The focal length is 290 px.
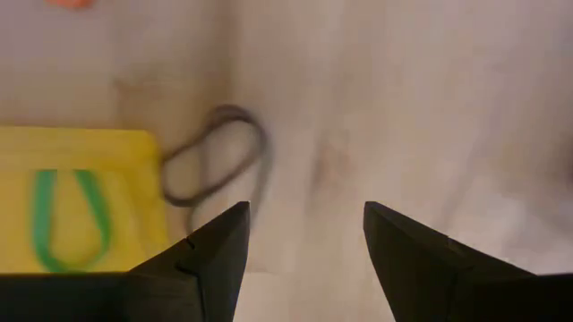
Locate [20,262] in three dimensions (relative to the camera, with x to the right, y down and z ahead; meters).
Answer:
(-0.140, 0.053, 0.153)

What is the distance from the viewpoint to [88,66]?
0.117 metres

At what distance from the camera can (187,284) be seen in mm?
52

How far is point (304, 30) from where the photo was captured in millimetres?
120

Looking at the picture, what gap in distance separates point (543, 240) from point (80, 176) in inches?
10.93

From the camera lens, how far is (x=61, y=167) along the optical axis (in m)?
0.133

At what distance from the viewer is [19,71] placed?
0.378 ft

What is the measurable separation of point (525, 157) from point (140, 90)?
0.661ft

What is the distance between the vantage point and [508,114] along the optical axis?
14.7cm

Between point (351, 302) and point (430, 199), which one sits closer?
point (430, 199)

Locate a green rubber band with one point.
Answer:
(70, 220)

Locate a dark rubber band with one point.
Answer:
(215, 165)

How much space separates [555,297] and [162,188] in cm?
14.4

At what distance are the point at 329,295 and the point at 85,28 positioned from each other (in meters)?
0.194

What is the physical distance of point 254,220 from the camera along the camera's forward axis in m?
0.160

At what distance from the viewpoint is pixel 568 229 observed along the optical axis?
189 millimetres

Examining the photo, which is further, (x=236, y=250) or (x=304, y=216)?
(x=304, y=216)

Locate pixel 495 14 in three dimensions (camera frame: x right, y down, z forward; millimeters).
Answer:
(92, -64, 125)

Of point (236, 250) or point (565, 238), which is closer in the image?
point (236, 250)
